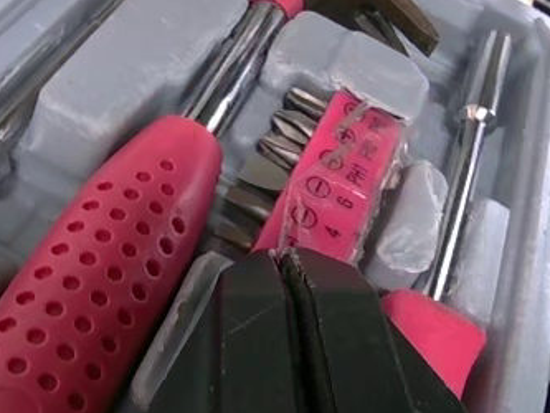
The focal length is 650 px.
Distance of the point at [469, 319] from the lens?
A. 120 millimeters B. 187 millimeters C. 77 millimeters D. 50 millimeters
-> A
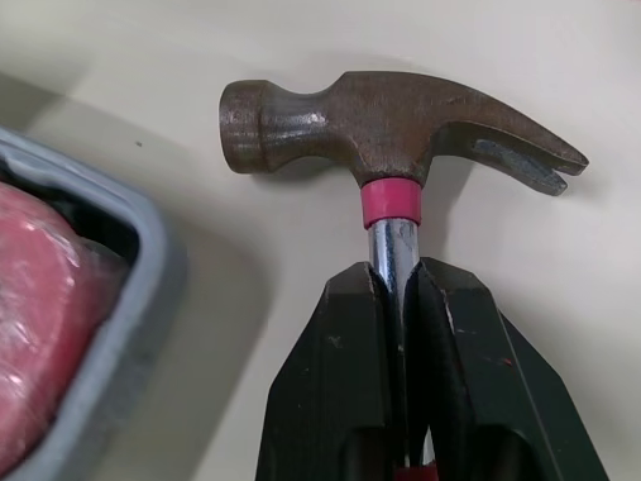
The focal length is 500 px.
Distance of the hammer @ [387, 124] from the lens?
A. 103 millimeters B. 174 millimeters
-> A
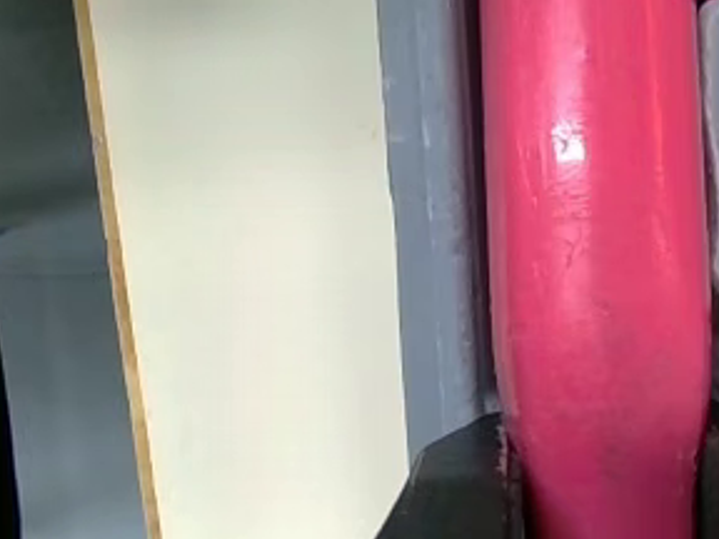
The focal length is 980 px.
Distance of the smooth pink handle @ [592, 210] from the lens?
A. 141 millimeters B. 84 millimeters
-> B
